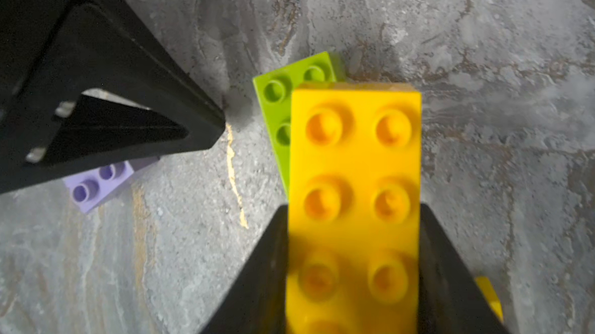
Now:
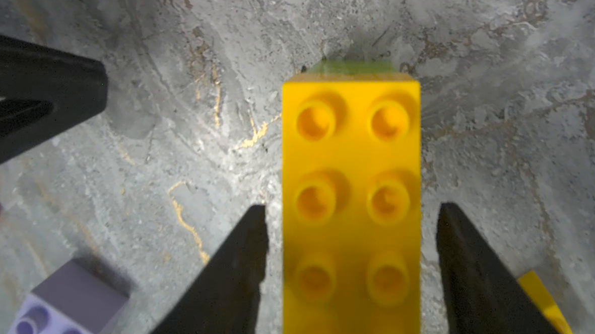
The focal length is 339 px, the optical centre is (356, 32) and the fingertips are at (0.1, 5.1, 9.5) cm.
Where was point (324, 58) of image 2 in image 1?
[380, 38]
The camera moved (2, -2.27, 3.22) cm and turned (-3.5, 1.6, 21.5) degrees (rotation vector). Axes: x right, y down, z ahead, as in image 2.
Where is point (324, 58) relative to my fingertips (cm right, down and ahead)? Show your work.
Match in image 1: (380, 38)
Lens distortion: small
With the camera's turn undone = (380, 38) rotated by (3.5, -1.6, -21.5) degrees = (367, 10)
Shift in y = 10 - 58 = -48 px
Pixels from centre = 10 - 32 = -22 px
Depth = (focal length * move down - pixels from centre * move ahead) / shift = (339 * (-2.27) - (-22) * 3.22) / (-48) = (-769.53 - (-70.84)) / (-48) = -698.69 / (-48) = 14.6 cm
Right of the camera = (x - centre x) * depth / focal length = (324 - 356) * 14.6 / 339 = -1.4 cm
Down from the camera = (y - centre y) * depth / focal length = (58 - 32) * 14.6 / 339 = 1.1 cm
From the fingertips = (right, down, depth) - fingertips = (-1.4, 1.1, 14.6) - (0.1, 5.1, 9.5) = (-1.5, -4.0, 5.1) cm
Is that point where the fingertips would close? no
